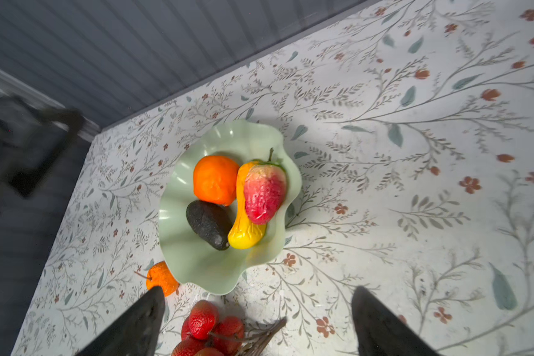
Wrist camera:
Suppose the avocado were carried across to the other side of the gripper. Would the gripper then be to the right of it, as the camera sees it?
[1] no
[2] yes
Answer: 1
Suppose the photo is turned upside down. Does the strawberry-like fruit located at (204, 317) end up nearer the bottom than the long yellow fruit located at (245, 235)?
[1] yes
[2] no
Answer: 2
